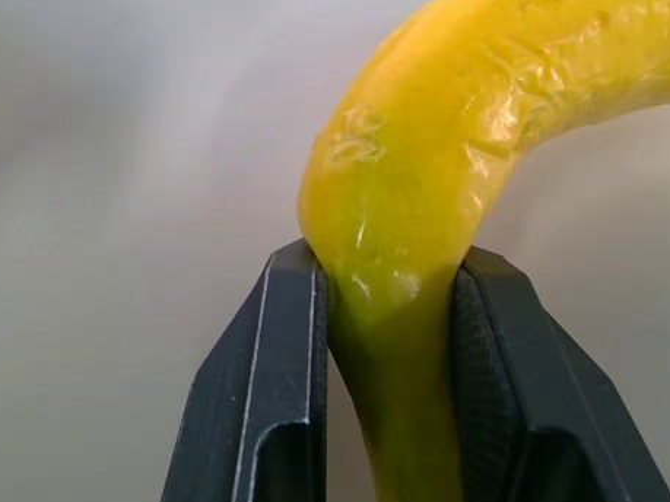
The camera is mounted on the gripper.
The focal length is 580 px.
| the spot at pixel (405,202) camera depth | 3in |
| the spot at pixel (435,314) depth (from camera) | 3in |
| camera range to the spot at pixel (257,336) | 3in |
